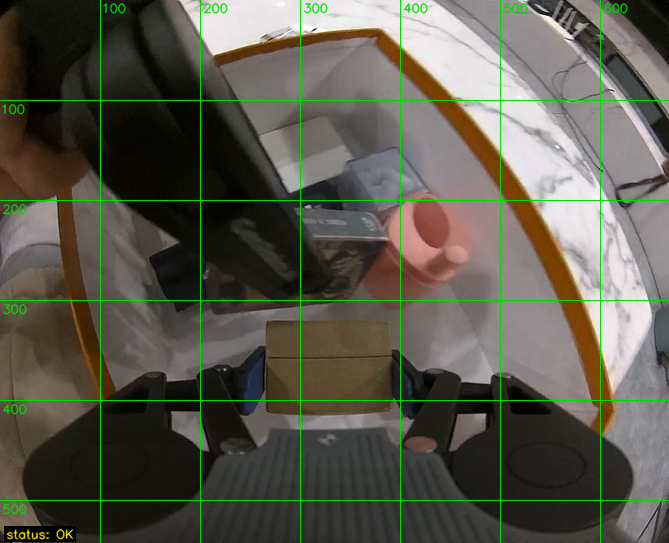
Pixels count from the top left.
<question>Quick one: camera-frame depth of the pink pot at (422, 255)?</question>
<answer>Approximately 17.2 centimetres.</answer>
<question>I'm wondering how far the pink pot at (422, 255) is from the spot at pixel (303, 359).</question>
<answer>Somewhere around 9.0 centimetres.</answer>
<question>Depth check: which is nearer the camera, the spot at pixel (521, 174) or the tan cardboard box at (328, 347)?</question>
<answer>The nearer one is the tan cardboard box at (328, 347).</answer>
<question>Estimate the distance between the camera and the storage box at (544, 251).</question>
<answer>I'd say 14.2 centimetres.</answer>
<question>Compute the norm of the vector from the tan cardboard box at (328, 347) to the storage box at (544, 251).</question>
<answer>Best guess: 12.6 centimetres.</answer>
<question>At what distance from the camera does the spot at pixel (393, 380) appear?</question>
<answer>Roughly 12.6 centimetres.</answer>
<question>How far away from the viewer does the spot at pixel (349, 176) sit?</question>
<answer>About 21.8 centimetres.</answer>
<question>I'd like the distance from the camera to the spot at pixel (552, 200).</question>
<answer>30.4 centimetres or so.</answer>
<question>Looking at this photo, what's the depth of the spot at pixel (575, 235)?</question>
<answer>The spot at pixel (575, 235) sits about 29.7 centimetres away.</answer>
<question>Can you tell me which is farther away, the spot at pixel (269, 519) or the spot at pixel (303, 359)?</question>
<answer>The spot at pixel (303, 359) lies farther out.</answer>
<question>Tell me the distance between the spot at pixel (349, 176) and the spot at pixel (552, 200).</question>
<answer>It comes to 27.5 centimetres.</answer>
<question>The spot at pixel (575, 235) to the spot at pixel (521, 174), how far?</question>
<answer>I get 10.4 centimetres.</answer>
